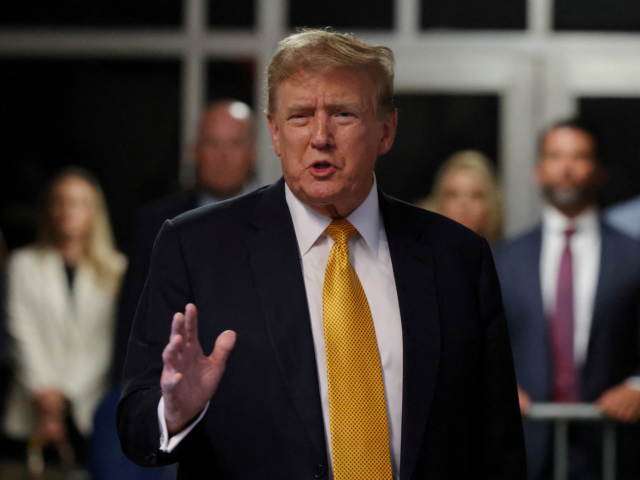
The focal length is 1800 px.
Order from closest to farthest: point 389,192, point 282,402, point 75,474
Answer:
point 282,402
point 75,474
point 389,192

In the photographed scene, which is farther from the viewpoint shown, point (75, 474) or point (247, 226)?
point (75, 474)

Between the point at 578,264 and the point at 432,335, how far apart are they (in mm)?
4035

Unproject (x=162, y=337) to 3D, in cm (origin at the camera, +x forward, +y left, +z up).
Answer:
(318, 28, -17)

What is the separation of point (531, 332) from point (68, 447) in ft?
8.69

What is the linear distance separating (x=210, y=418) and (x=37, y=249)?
5815mm

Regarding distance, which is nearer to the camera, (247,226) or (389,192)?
(247,226)

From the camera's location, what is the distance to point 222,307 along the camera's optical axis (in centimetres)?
322

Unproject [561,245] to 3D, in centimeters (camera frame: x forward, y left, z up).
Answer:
(738, -99, -2)

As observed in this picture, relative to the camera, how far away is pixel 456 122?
11.4 m

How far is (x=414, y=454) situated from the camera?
126 inches

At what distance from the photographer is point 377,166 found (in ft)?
36.7

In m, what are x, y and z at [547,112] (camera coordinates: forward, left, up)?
(11.62, -1.47, 0.83)

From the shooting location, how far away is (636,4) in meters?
11.6

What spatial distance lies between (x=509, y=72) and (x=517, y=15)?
41 cm

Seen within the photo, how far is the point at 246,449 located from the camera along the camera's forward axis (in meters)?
3.15

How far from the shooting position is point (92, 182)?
9.30 m

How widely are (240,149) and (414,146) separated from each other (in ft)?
13.5

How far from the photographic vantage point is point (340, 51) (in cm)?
322

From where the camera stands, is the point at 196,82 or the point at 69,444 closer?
the point at 69,444

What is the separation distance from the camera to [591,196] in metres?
7.55

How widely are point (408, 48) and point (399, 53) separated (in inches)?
3.1

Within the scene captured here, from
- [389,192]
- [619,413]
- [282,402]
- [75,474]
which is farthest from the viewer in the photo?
[389,192]
